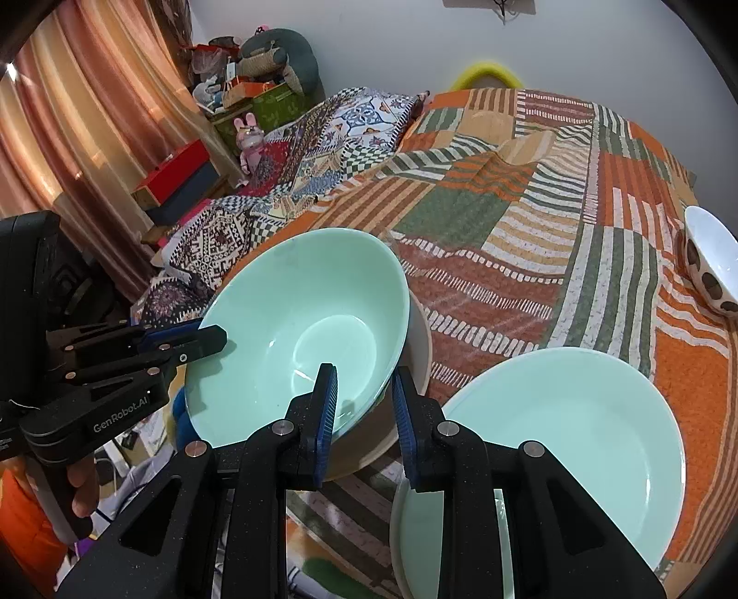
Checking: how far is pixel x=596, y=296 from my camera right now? The camera sees pixel x=596, y=296 at a depth of 16.6cm.
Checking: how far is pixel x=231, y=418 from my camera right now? The camera sees pixel x=231, y=418 at a depth of 14.6cm.
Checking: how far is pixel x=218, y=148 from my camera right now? The camera sees pixel x=218, y=148 at a depth of 126.3cm.
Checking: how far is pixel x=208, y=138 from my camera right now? The camera sees pixel x=208, y=138 at a depth of 119.8cm.
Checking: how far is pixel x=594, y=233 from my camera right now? The camera sees pixel x=594, y=233 at a depth of 20.6cm.
